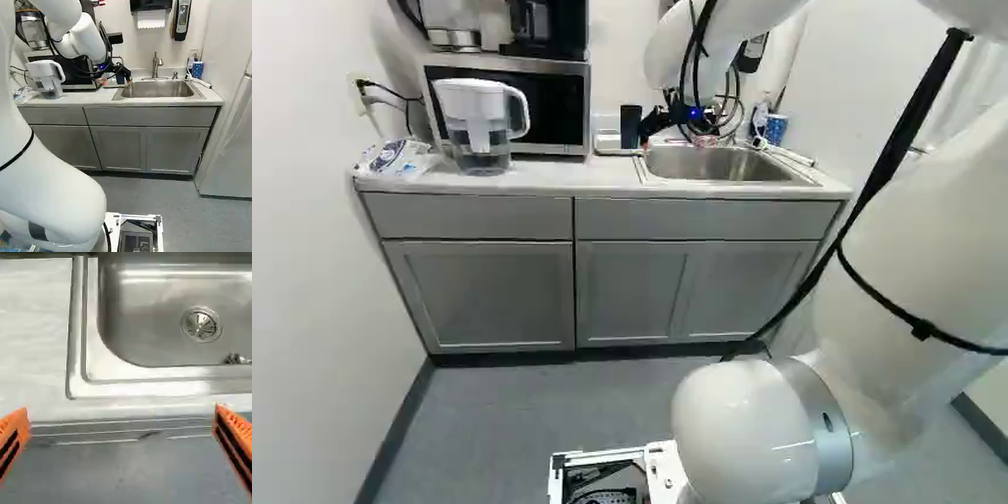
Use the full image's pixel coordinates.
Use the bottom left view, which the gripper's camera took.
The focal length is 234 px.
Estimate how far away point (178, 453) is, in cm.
110.8
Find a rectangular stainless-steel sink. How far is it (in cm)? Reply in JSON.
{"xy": [152, 260], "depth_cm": 63.7}
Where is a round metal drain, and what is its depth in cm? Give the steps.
Pixel: (200, 324)
Opposite edges: (181, 324), (220, 324)
Apparent span = 220 − 181 = 39 px
Real span ≈ 10.0 cm
Depth = focal length × real span / apparent span = 234 × 10.0 / 39 = 60.0 cm
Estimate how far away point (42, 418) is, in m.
0.313
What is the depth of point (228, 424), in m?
0.153
